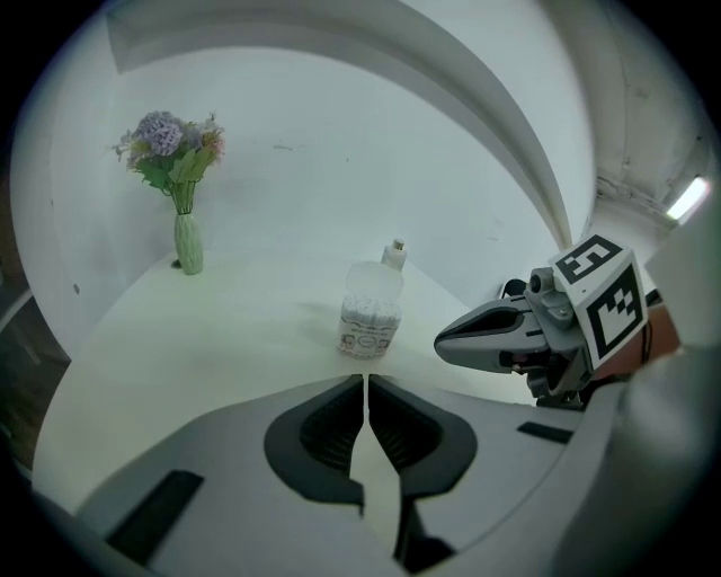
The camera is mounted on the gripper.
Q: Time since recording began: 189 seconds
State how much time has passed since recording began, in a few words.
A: 189 seconds
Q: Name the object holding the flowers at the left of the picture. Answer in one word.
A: Vase
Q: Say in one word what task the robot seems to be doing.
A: Grasping
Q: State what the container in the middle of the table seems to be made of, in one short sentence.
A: It seems to be made of clear plastic.
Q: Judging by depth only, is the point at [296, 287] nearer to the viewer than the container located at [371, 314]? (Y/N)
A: N
